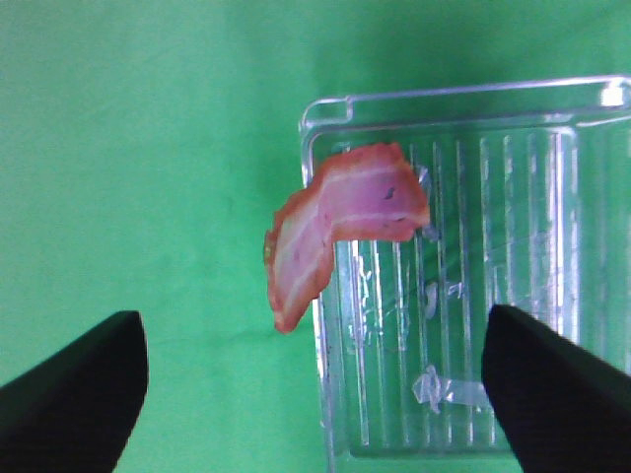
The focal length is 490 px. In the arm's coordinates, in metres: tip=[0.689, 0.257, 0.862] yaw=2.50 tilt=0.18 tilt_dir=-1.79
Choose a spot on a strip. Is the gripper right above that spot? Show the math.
Strip: at (365, 194)
Spot straight below the gripper: (323, 258)
Gap right in the image ≈ 0.018 m
Gap up in the image ≈ 0.018 m
Image right, in the arm's axes = (cos(yaw), sin(yaw)) = (cos(2.50), sin(2.50)) = (-0.801, 0.598)
Image up, in the arm's axes = (-sin(yaw), cos(yaw)) = (-0.598, -0.801)
Move = gap right × image right + gap up × image up = 0.018 × (-0.801, 0.598) + 0.018 × (-0.598, -0.801) = (-0.025, -0.004) m
New position = tip + move = (0.689, 0.257) + (-0.025, -0.004) = (0.664, 0.253) m
Length of the move = √((-0.025)² + (-0.004)²) = 0.025 m
Lined up (within 0.02 m)? 0.025 ≥ 0.02, so no
